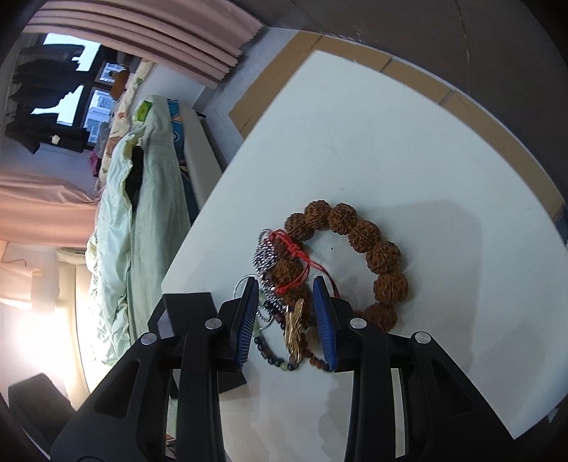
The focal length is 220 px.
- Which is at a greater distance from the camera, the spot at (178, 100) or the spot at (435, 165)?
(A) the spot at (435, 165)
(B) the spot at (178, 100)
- B
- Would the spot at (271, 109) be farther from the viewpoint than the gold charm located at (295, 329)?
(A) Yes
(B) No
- A
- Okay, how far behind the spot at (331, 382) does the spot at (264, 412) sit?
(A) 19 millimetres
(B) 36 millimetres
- B
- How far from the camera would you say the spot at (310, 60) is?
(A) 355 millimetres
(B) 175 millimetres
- B
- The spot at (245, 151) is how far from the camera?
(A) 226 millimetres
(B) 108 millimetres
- A
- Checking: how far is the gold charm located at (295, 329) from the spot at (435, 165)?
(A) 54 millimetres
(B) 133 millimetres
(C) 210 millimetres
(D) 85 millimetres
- B
